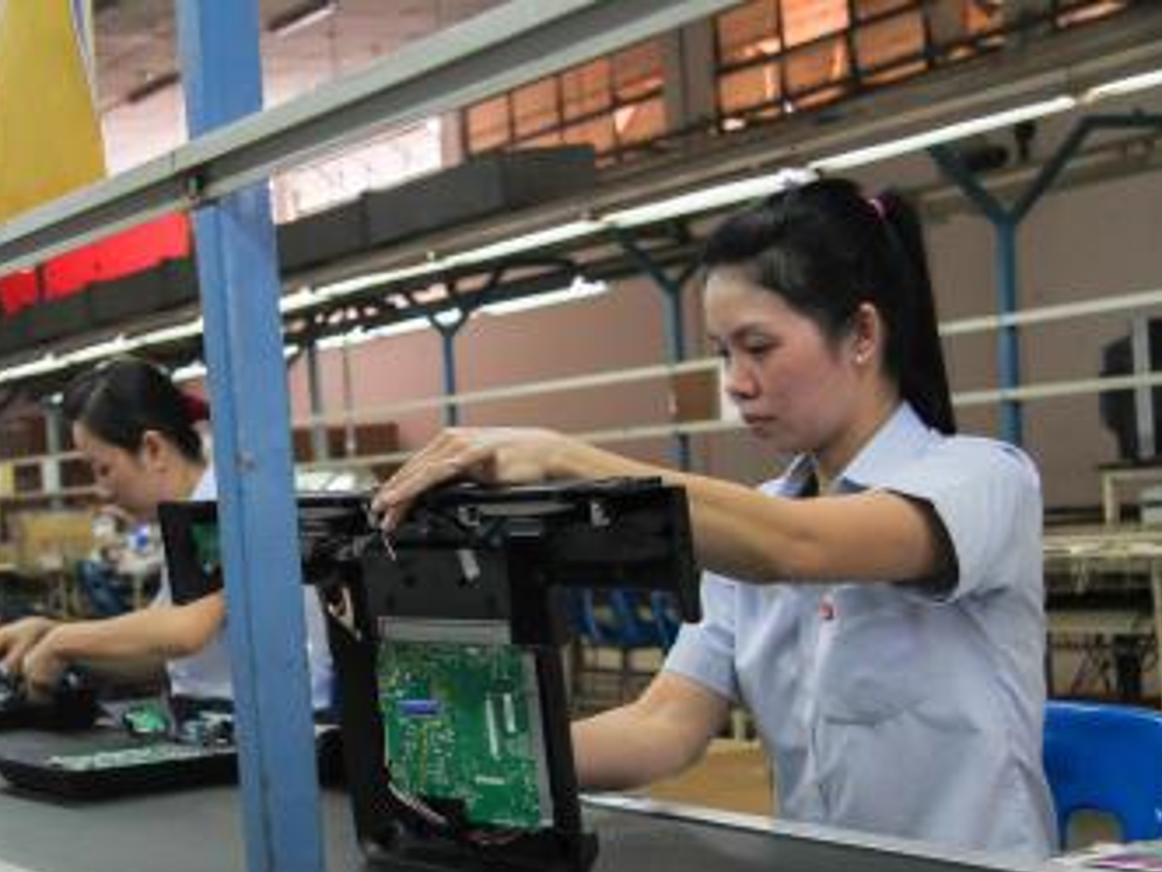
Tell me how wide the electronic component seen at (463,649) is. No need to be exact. 0.4 m
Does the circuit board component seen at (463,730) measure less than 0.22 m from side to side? Yes
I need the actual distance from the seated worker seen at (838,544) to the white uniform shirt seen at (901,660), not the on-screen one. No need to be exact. 0.2 m
